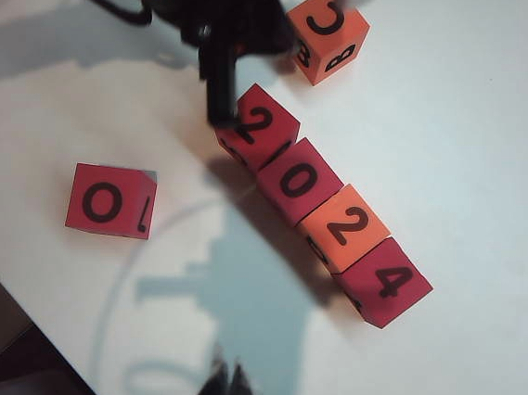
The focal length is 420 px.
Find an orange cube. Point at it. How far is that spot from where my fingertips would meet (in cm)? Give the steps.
Where the fingertips would meet: pixel (229, 375), depth: about 9.6 cm
Orange cube: pixel (332, 33), depth: about 35.0 cm
Forward = object depth - fingertip depth = 35.0 - 9.6 = 25.4 cm
Right of the fingertips: about 6.2 cm
Down from the fingertips: about -18.4 cm
Total distance = sqrt(forward^2 + right^2 + down^2) = sqrt(25.4^2 + 6.2^2 + (-18.4)^2) = 32.0 cm
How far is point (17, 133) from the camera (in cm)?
38.3
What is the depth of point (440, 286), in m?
0.372
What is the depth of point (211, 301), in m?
0.365
